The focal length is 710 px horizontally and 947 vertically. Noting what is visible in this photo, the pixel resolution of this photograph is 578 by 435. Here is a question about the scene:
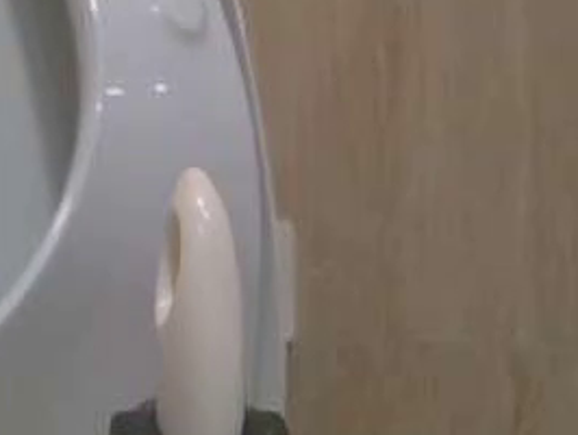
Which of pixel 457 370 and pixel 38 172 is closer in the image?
pixel 38 172

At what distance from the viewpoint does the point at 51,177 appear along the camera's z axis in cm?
30.4

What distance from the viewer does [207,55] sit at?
0.307 meters

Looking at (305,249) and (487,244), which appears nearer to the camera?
(487,244)

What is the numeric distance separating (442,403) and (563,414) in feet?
0.310

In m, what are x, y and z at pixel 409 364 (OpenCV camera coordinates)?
(0.099, 0.094, 0.628)

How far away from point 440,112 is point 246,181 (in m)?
0.348

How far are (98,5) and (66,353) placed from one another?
10.9 cm

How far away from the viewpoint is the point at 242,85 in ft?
1.073

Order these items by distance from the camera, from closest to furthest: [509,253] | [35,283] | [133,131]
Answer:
[35,283]
[133,131]
[509,253]

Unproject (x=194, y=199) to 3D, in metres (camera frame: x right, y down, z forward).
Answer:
(-0.026, -0.004, 0.188)

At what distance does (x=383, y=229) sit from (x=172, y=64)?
1.279 feet

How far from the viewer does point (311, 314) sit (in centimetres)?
69.5

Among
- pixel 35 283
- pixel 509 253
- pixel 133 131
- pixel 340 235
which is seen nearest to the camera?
pixel 35 283

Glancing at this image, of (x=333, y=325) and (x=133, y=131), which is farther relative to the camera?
(x=333, y=325)

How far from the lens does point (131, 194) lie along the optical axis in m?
0.264

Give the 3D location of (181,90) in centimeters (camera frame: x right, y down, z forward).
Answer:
(-4.6, -4.0, 29.1)

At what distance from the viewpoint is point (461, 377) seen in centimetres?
59.8

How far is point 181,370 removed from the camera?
17.7cm

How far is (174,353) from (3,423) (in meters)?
0.083

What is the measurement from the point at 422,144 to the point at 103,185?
0.418 meters

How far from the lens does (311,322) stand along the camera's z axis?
694 millimetres

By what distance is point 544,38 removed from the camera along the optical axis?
0.570 metres
